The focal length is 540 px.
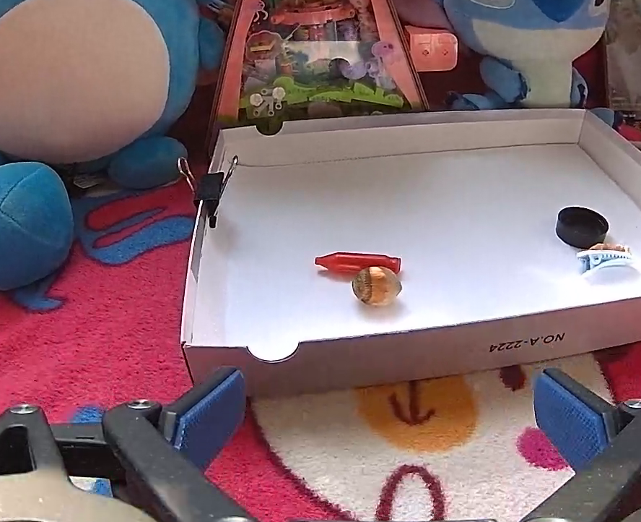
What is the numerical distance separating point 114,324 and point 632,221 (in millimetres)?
332

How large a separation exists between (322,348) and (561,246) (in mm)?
178

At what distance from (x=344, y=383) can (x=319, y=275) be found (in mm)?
80

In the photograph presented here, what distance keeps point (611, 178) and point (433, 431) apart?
27.1 centimetres

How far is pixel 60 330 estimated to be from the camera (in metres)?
0.269

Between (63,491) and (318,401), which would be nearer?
(63,491)

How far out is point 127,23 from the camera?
1.061ft

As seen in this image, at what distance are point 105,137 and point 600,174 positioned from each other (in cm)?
37.0

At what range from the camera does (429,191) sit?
1.186ft

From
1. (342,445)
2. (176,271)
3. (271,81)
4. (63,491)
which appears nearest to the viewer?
(63,491)

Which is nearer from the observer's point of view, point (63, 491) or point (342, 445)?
point (63, 491)

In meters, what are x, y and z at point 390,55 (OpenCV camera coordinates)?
(0.049, -0.152, 0.377)

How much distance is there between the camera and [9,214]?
273mm

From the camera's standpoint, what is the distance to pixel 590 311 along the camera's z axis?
21.7 centimetres

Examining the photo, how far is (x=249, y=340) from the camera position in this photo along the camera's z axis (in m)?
0.256

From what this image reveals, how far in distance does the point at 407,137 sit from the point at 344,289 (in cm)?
16.8

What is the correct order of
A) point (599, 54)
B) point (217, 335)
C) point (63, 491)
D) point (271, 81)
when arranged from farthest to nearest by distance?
point (599, 54) → point (271, 81) → point (217, 335) → point (63, 491)

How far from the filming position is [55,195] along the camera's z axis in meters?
0.302

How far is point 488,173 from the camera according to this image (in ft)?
1.247

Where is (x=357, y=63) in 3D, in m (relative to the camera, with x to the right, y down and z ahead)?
(0.026, -0.149, 0.390)

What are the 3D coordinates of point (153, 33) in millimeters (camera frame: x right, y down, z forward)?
(-119, -154, 337)

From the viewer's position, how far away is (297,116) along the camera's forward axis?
40.9cm

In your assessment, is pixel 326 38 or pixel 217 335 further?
pixel 326 38
